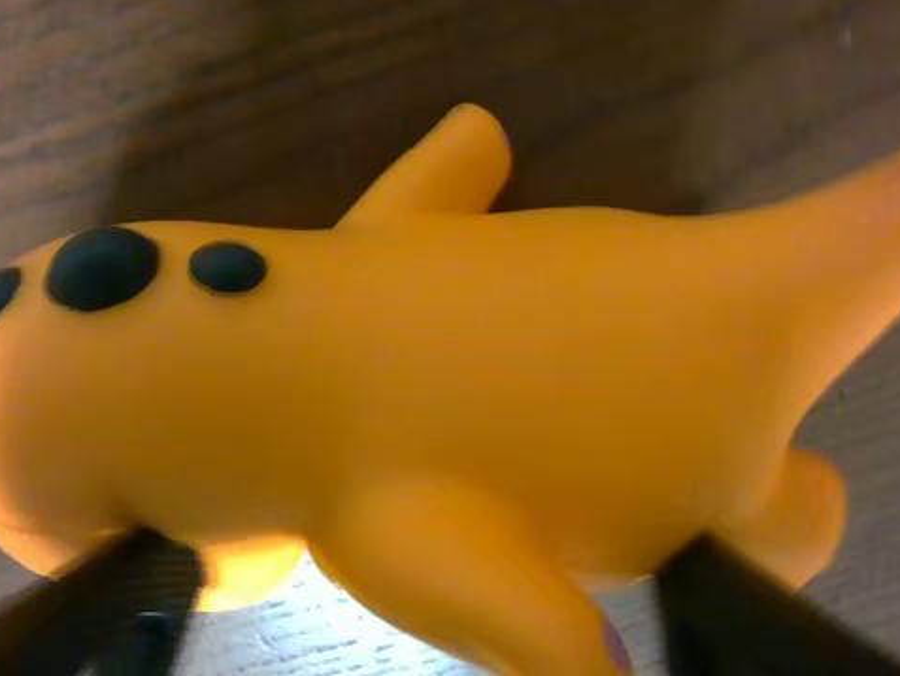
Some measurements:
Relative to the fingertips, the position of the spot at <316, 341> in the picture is higher.
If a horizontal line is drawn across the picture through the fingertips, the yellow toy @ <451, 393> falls above it.
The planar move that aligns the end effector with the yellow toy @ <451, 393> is 4 millimetres to the right and 30 millimetres up.
